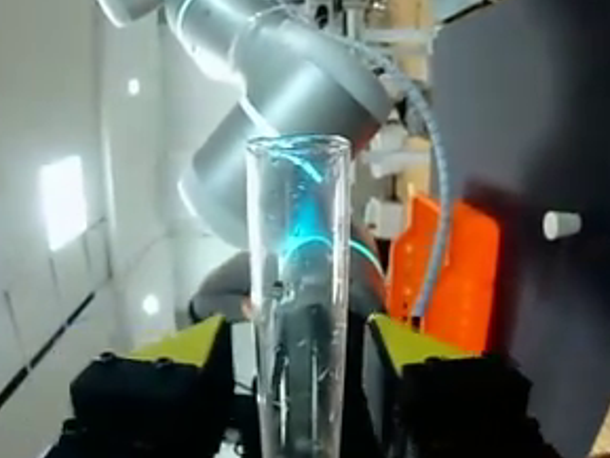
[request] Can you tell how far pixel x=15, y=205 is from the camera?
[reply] 2.34 m
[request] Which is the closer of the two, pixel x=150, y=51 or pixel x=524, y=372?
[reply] Pixel x=524, y=372
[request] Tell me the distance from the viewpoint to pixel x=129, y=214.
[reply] 4.21 m
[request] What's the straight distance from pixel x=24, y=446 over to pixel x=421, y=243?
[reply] 2.82 m
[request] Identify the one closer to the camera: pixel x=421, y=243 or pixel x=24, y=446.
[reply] Pixel x=421, y=243
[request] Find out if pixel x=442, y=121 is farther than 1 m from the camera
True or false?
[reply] False
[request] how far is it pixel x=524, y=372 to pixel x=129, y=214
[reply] 4.28 m
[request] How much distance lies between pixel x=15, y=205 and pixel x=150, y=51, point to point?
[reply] 2.95 m
